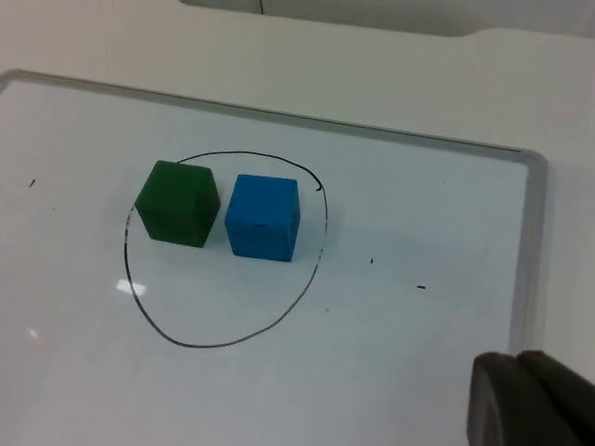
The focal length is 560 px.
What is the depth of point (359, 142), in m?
0.548
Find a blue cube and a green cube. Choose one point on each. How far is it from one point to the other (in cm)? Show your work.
Blue cube: pixel (263, 211), depth ~ 43.5 cm
Green cube: pixel (178, 203), depth ~ 44.5 cm
Difference across the image ~ 6.7 cm
Depth difference = 44.5 - 43.5 = 1.0 cm
Distance = sqrt(difference across the image**2 + depth difference**2) = sqrt(6.7**2 + 1.0**2) = 6.8 cm
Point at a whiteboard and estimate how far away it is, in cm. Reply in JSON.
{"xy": [422, 287], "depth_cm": 44.7}
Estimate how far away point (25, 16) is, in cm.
70.6
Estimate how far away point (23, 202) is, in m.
0.522
